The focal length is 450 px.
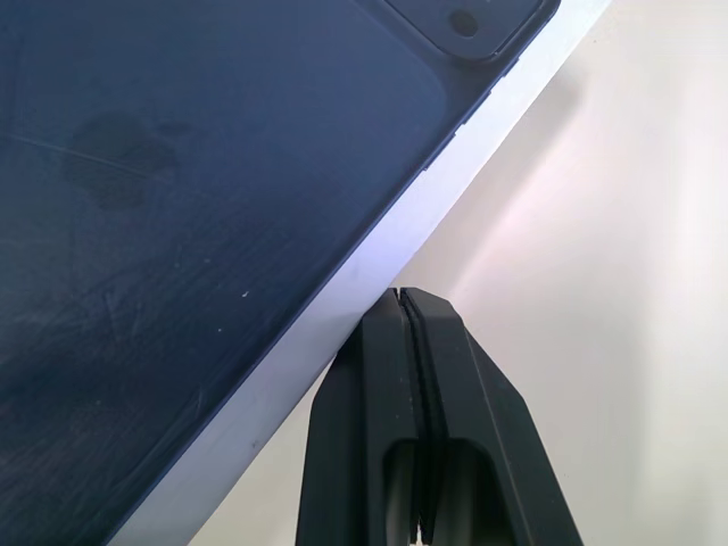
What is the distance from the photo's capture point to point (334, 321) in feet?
0.262

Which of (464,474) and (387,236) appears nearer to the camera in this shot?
(464,474)

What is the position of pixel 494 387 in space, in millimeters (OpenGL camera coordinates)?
(21, -17, -68)

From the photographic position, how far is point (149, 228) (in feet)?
0.281

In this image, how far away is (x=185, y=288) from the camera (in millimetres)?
84

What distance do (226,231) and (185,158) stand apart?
0.69 inches

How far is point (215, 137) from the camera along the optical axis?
93 mm

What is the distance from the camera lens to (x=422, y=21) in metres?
0.110

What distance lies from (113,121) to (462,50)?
81mm

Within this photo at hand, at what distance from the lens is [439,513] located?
0.065 meters

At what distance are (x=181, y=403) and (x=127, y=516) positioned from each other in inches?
0.73

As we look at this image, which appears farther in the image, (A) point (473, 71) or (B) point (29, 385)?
(A) point (473, 71)

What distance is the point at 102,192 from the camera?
85mm

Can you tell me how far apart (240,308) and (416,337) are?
3.4 cm

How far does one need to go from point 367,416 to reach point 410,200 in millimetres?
45

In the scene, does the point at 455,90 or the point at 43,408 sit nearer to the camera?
the point at 43,408

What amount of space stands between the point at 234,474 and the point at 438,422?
35 millimetres

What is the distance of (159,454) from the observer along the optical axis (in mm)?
75

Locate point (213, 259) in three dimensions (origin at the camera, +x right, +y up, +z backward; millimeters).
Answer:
(-28, 3, -86)

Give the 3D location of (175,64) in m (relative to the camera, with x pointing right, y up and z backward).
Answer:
(-0.039, 0.044, -0.095)

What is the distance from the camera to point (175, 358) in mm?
80
